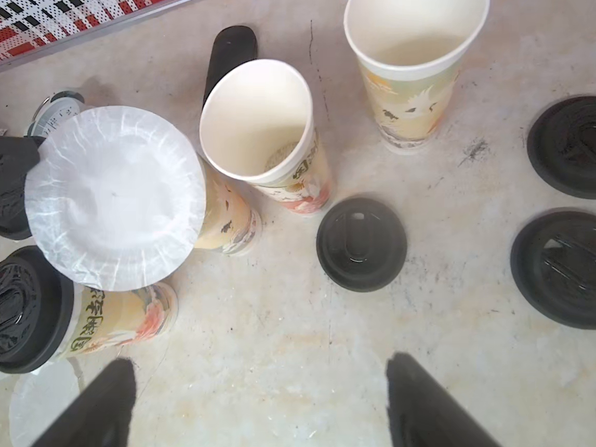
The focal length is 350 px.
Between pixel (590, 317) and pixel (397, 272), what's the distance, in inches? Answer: 5.6 in
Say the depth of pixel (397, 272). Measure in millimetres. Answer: 356 mm
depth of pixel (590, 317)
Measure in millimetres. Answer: 313 mm
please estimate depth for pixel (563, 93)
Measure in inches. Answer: 14.3 in
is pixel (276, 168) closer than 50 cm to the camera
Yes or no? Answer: Yes
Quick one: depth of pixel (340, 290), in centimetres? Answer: 37.6 cm
